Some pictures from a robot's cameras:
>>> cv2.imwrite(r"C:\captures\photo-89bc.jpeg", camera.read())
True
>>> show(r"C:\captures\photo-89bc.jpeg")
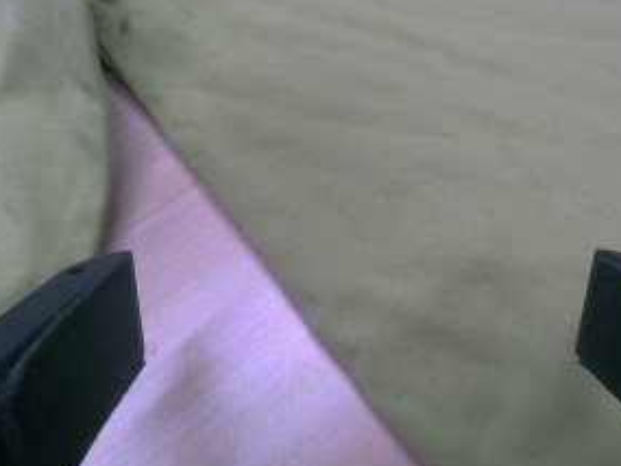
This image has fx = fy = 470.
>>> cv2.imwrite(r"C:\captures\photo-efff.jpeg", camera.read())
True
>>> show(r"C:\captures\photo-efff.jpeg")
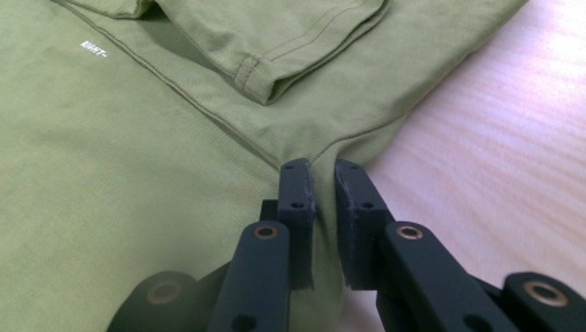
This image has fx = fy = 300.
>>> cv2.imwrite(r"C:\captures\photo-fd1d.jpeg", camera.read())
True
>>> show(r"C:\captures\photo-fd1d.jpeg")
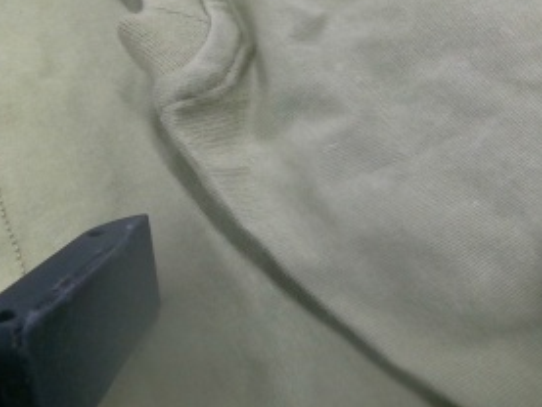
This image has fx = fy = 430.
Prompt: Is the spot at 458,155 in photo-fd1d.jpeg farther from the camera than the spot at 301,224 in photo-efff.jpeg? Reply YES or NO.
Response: YES

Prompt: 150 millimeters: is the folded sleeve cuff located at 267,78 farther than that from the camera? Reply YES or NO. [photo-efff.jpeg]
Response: NO

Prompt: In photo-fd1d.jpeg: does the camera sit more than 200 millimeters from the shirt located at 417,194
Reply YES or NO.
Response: NO

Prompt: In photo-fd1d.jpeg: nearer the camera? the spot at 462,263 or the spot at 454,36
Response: spot at 462,263

